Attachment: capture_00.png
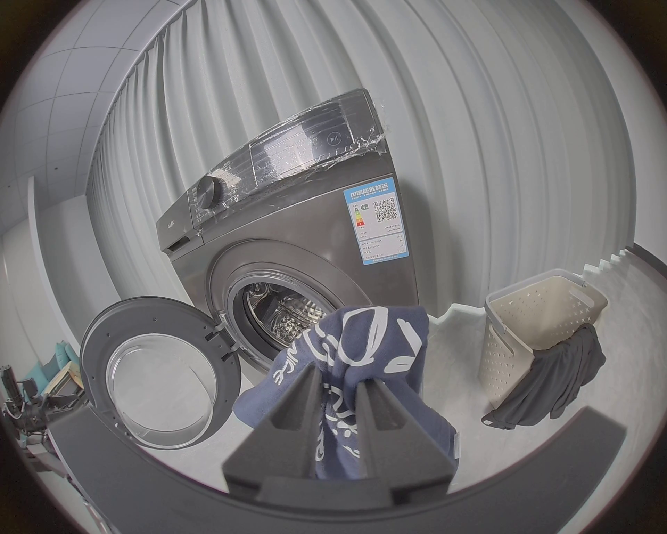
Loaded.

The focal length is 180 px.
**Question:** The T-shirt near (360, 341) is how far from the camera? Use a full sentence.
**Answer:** The depth of the T-shirt near (360, 341) is 8 centimetres.

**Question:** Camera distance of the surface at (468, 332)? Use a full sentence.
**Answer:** From the lens, the surface at (468, 332) is about 71 centimetres away.

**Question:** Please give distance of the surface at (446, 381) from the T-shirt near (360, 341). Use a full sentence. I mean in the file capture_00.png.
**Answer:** The 3D distance between the surface at (446, 381) and the T-shirt near (360, 341) comes to 76 centimetres.

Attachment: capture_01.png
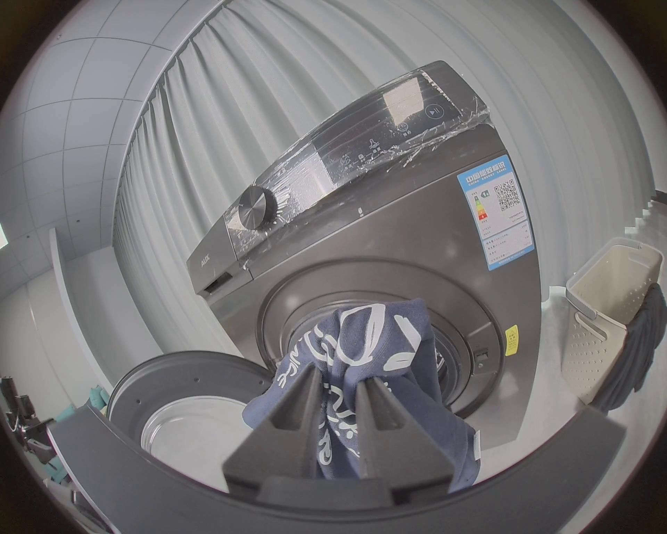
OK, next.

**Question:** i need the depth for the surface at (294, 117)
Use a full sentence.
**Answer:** The distance between the lens and the surface at (294, 117) is 67 centimetres.

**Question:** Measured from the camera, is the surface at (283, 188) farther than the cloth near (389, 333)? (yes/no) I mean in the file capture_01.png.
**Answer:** yes

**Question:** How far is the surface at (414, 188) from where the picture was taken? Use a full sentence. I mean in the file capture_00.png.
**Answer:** From the lens, the surface at (414, 188) is about 67 centimetres away.

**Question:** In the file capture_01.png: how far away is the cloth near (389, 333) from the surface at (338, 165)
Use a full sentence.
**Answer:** The cloth near (389, 333) lies at a distance from the surface at (338, 165) of about 18 centimetres.

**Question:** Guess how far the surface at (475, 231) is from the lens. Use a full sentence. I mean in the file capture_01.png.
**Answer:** The surface at (475, 231) is at a depth of 16 centimetres.

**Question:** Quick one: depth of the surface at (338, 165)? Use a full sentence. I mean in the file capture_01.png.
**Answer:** The z-distance from the camera to the surface at (338, 165) is 18 centimetres.

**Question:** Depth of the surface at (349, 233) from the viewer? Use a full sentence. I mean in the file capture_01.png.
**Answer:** The z-distance from the camera to the surface at (349, 233) is 21 centimetres.

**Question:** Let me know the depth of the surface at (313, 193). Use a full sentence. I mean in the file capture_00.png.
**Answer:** The range from the camera to the surface at (313, 193) is 24 centimetres.

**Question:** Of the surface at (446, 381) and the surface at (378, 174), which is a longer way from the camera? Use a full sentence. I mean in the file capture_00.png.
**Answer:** When the surface at (446, 381) and the surface at (378, 174) are compared by camera distance, the farther is the surface at (446, 381).

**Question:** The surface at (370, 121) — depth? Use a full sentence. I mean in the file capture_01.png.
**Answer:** The range from the camera to the surface at (370, 121) is 16 centimetres.

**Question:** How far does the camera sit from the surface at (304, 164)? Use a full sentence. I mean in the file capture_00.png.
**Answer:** From where the picture was taken, the surface at (304, 164) is about 22 centimetres away.

